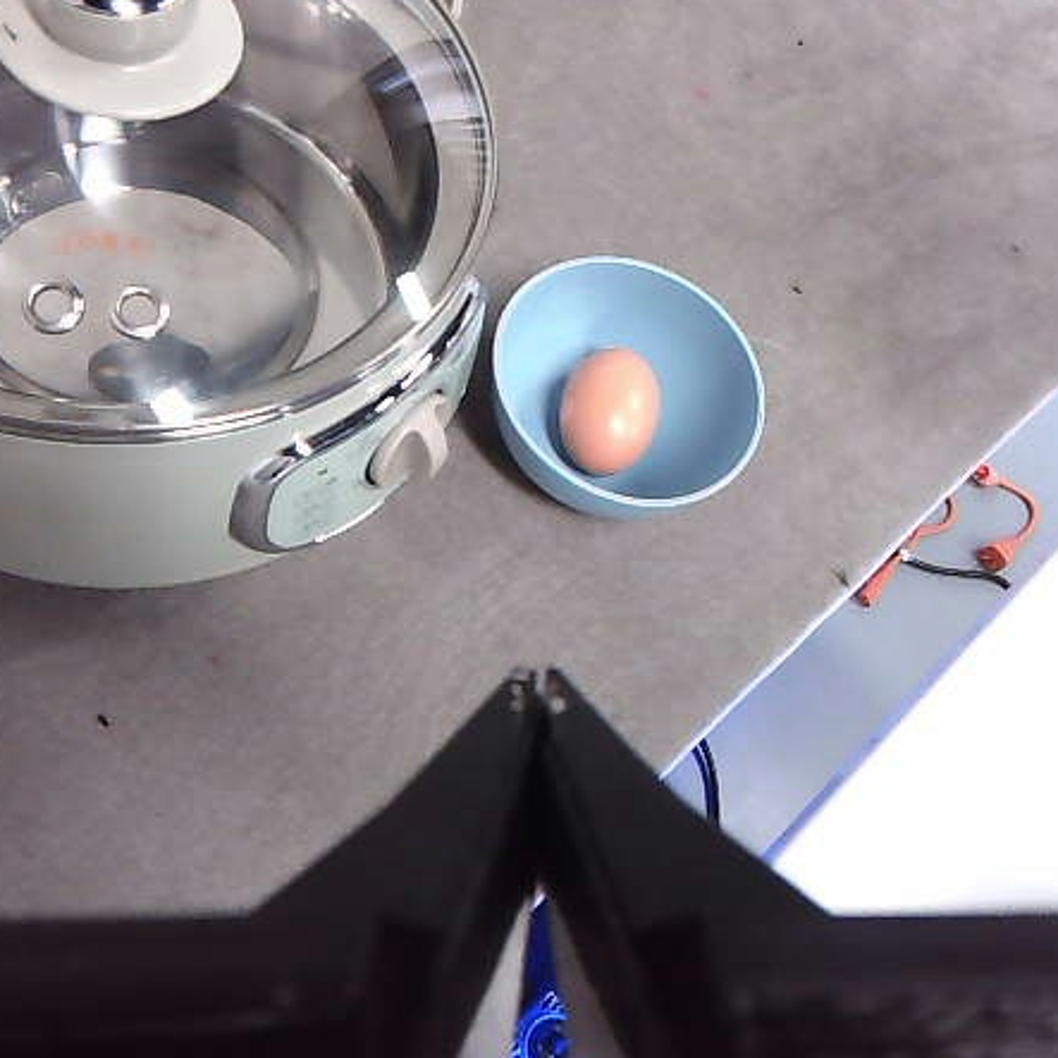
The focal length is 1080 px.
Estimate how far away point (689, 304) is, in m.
0.475
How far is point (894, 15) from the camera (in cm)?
68.3
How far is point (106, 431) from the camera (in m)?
0.300
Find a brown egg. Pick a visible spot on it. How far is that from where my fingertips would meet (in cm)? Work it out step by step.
Where the fingertips would meet: pixel (534, 705), depth ≈ 13.3 cm
Brown egg: pixel (612, 411), depth ≈ 45.7 cm
Forward = object depth − fingertip depth = 45.7 − 13.3 = 32.4 cm
Right of the fingertips ≈ 3.3 cm
Down from the fingertips ≈ -5.8 cm
Total distance = √(forward² + right² + down²) = √(32.4² + 3.3² + (-5.8)²) = 33.1 cm
